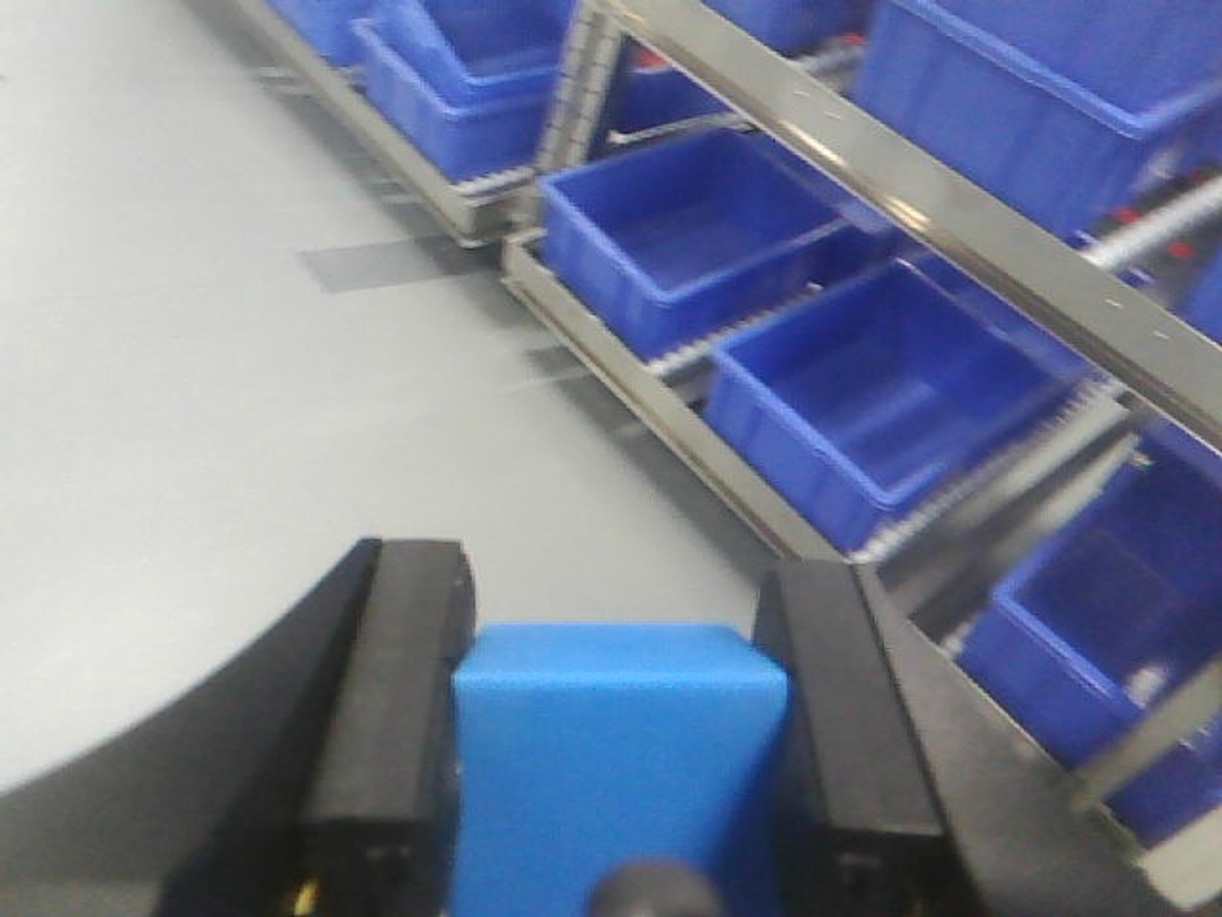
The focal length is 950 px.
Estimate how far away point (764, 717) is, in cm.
9.9
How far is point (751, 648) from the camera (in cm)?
10.9
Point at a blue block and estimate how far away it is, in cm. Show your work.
Location: (617, 744)
Endpoints: (463, 770), (770, 770)
Span in the image = 770 - 463 = 307 px
Real span ≈ 3.2 cm
Depth = focal length · real span / span in the image = 950 · 3.2 / 307 = 9.9 cm
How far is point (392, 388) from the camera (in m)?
1.63
